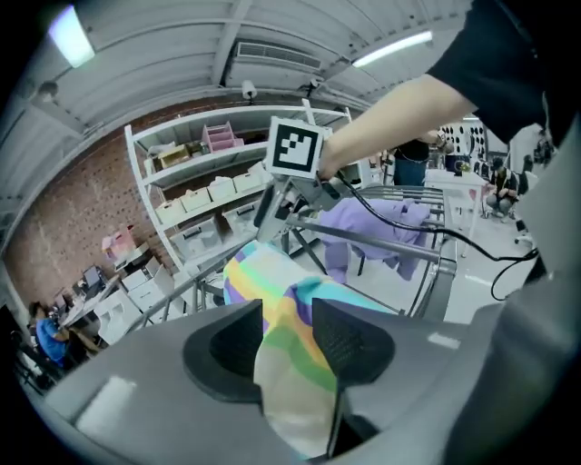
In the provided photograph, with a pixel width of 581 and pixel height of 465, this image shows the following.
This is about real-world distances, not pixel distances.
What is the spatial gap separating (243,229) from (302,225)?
1021mm

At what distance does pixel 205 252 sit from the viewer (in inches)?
46.01

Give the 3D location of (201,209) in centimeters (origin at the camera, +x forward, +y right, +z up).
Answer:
(106.8, -76.4, 20.7)

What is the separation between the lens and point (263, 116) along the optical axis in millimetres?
1326

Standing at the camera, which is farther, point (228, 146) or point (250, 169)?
point (250, 169)

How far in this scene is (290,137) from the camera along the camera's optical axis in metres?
0.144

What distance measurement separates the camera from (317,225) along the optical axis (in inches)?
13.98

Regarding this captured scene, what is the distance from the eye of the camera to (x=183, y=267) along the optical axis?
1.055 m

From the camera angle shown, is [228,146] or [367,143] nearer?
[367,143]

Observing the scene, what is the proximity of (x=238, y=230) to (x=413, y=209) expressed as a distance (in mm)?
1289

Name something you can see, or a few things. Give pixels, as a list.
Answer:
- bunched cloth (284,363)

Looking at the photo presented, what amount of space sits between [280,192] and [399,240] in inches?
11.32

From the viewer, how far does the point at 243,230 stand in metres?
1.305

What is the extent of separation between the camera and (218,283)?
107.0cm

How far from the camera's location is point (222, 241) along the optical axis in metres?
1.340

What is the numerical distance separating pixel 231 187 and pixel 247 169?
0.742 metres

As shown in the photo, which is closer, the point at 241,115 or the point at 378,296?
the point at 378,296

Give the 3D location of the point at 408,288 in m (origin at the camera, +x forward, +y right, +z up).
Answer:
(0.887, 0.999, -0.465)
